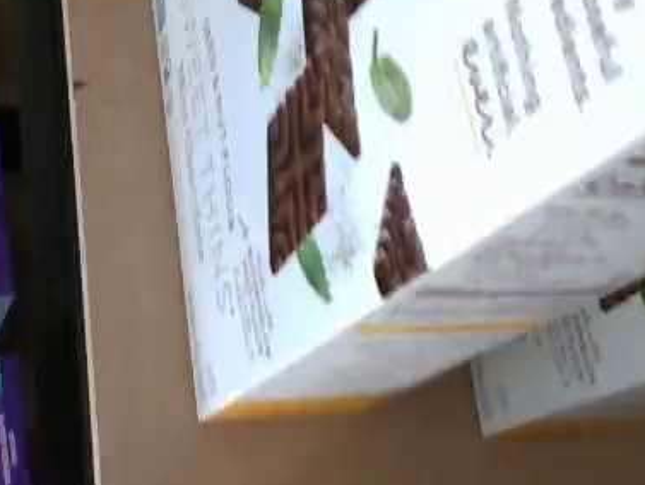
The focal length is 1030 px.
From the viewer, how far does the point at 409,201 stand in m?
0.183

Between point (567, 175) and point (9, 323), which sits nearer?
point (567, 175)

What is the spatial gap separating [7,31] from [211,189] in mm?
827

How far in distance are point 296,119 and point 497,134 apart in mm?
71

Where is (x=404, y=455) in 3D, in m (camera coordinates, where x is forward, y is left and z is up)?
(0.311, -0.025, -0.064)

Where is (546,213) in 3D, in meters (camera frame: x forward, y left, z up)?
(0.158, -0.034, 0.004)

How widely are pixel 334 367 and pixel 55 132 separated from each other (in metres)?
0.136

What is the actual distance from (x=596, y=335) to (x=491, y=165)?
5.15 inches

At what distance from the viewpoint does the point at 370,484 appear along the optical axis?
30.2 cm

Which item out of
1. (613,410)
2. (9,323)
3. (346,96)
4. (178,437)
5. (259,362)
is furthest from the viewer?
(9,323)

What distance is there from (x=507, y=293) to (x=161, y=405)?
0.400 feet

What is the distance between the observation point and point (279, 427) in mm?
297

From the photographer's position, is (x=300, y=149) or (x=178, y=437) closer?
(x=300, y=149)

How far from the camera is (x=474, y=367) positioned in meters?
0.331

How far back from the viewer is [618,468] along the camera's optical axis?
1.112 ft

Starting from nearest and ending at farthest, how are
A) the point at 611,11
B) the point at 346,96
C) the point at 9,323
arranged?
1. the point at 611,11
2. the point at 346,96
3. the point at 9,323

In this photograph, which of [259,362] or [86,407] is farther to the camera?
[86,407]

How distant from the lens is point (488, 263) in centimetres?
17.8

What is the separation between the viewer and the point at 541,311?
0.216 meters

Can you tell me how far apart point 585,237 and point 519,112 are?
0.028 metres

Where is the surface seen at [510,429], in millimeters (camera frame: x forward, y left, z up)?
(314, -57, -57)

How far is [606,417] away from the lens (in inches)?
12.38

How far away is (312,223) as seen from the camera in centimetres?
21.7
